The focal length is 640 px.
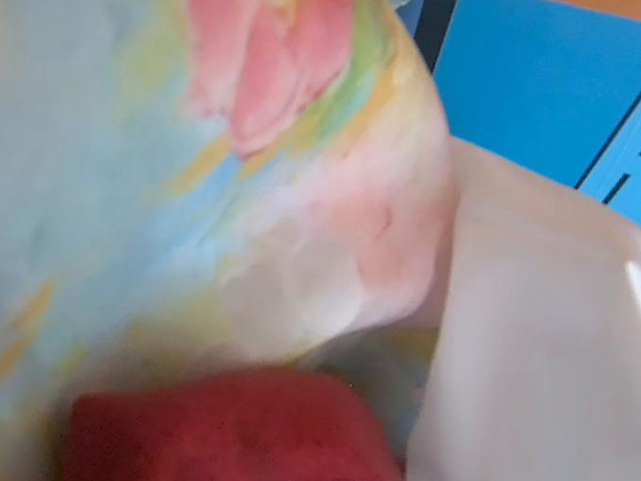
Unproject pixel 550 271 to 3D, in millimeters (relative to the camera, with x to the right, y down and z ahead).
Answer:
(38, 6, 130)

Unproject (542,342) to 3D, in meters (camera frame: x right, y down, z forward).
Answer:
(0.036, 0.017, 0.127)

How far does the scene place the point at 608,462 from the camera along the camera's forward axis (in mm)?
115

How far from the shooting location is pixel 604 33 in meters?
0.243

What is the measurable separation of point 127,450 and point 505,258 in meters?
0.083

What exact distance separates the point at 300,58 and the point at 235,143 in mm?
12

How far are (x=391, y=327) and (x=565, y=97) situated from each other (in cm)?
15.8

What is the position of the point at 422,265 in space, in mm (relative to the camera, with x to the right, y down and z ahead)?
(18, 5, 136)

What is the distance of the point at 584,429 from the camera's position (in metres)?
0.119

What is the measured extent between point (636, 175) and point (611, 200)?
0.051ft

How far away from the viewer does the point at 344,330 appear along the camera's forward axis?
0.124 metres

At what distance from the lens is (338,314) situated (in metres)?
0.120

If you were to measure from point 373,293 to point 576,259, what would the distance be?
1.35 inches

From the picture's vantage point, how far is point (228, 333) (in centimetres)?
10.1

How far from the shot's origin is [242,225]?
0.095 metres

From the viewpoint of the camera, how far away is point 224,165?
0.251 ft

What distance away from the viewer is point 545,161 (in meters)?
0.288
